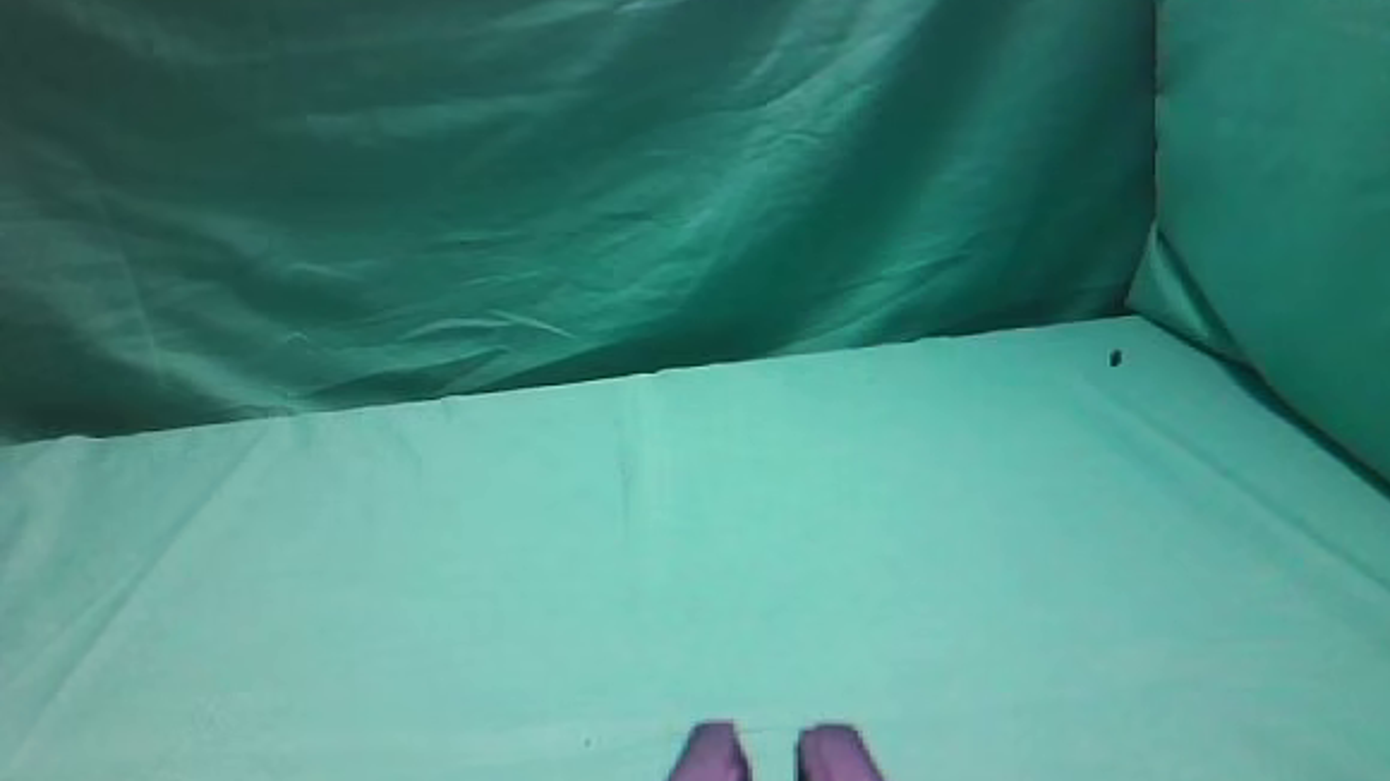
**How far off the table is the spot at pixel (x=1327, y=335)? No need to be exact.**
It's 5 centimeters up.

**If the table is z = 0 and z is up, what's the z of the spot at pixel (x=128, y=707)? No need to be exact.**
It's 0 centimeters up.

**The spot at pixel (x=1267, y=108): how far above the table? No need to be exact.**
It's 14 centimeters up.

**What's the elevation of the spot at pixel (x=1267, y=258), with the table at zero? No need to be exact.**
It's 7 centimeters up.

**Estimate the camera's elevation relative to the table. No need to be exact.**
It's 27 centimeters up.

